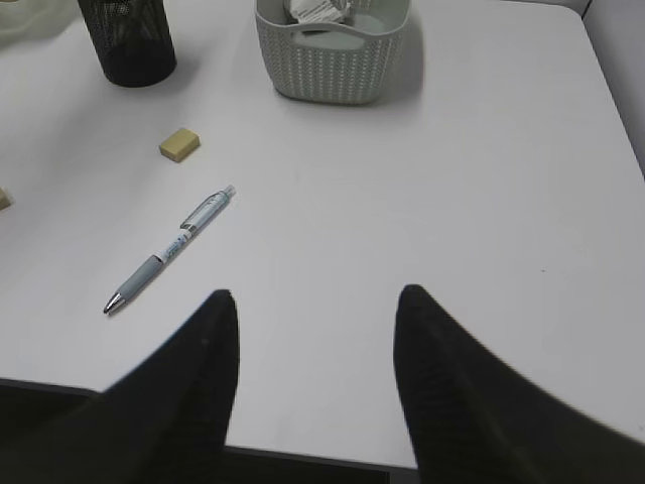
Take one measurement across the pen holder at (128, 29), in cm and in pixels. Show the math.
Physical size ≈ 7.4 cm
Edge pixels: (95, 47), (169, 30)
Size in pixels = √((169 - 95)² + (47 - 30)²) = 76 px
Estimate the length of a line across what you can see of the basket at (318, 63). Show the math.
Physical size ≈ 13.1 cm
Edge pixels: (262, 52), (399, 52)
Size in pixels = 399 - 262 = 137 px
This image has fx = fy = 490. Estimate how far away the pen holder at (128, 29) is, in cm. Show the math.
Distance from the camera = focal length × physical size / size in pixels = 490 × 7.4 / 76 = 47.7 cm
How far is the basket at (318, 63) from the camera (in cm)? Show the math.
Distance from the camera = focal length × physical size / size in pixels = 490 × 13.1 / 137 = 46.9 cm
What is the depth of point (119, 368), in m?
0.341
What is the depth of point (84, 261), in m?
0.390
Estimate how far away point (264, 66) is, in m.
0.554
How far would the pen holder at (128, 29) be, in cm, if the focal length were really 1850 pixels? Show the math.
Distance from the camera = focal length × physical size / size in pixels = 1850 × 7.4 / 76 = 180.1 cm
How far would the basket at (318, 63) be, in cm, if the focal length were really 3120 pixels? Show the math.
Distance from the camera = focal length × physical size / size in pixels = 3120 × 13.1 / 137 = 298.3 cm
